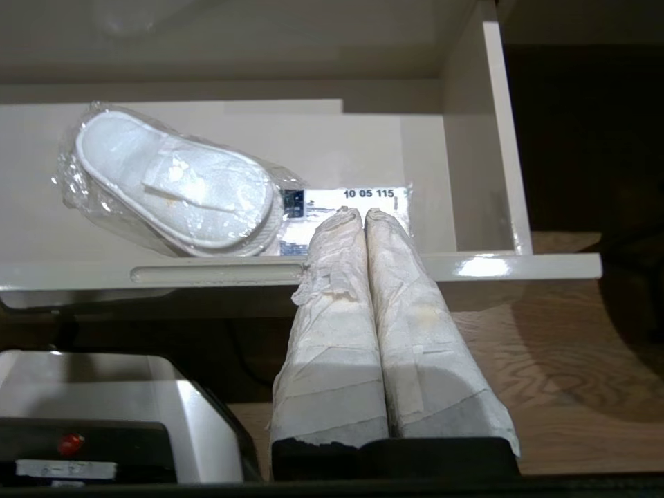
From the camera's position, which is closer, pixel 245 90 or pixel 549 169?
pixel 245 90

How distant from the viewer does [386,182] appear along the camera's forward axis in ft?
1.872

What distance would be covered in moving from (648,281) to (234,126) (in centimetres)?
92.2

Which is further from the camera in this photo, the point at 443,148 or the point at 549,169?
the point at 549,169

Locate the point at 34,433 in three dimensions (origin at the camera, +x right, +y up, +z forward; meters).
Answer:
(-0.417, -0.259, 0.613)

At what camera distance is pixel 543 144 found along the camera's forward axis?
1049mm

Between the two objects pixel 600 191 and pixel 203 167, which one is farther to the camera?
pixel 600 191

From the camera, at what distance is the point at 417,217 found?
22.02 inches

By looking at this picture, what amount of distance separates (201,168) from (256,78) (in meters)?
0.177

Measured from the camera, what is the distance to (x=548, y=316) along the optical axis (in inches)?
37.69

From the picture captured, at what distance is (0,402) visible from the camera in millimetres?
618

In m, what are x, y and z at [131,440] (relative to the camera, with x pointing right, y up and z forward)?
(-0.283, -0.270, 0.621)

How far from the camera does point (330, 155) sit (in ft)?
1.893

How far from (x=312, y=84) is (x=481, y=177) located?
270 millimetres

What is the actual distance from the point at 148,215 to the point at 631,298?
1.001m

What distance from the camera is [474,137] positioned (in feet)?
1.570

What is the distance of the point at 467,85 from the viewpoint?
498 millimetres
